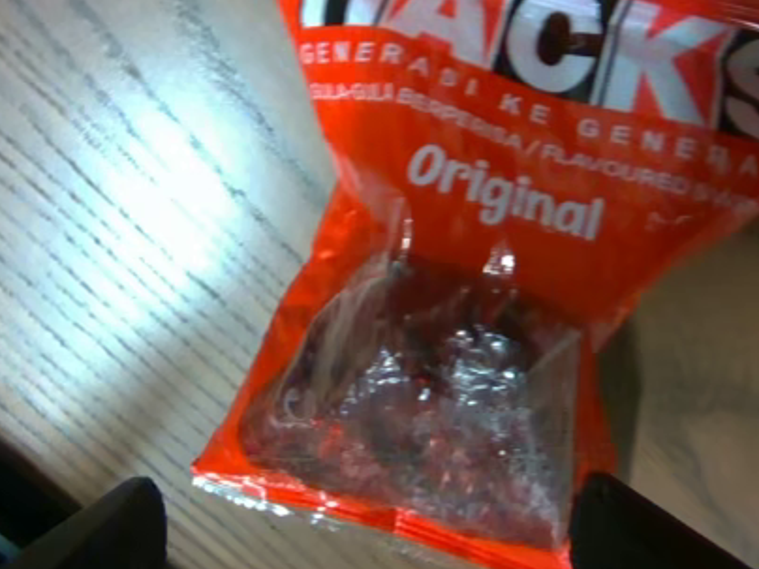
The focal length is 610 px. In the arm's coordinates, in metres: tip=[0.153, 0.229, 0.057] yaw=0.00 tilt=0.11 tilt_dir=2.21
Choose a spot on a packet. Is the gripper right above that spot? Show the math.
Packet: at (581, 109)
Spot straight below the gripper: (374, 420)
Error right in the image ≈ 0.033 m
Error up in the image ≈ 0.061 m
Image right, in the arm's axes = (cos(yaw), sin(yaw)) = (cos(0.00), sin(0.00)) = (1.000, 0.000)
Image up, in the arm's axes = (-sin(yaw), cos(yaw)) = (0.000, 1.000)
Move = error right * image right + error up * image up = 0.033 * (1.000, 0.000) + 0.061 * (0.000, 1.000) = (0.033, 0.061) m
New position = tip + move = (0.153, 0.229) + (0.033, 0.061) = (0.186, 0.290) m
Length of the move = sqrt(0.033^2 + 0.061^2) = 0.069 m
Lined up (within 0.02 m)? 0.069 >= 0.02, so no
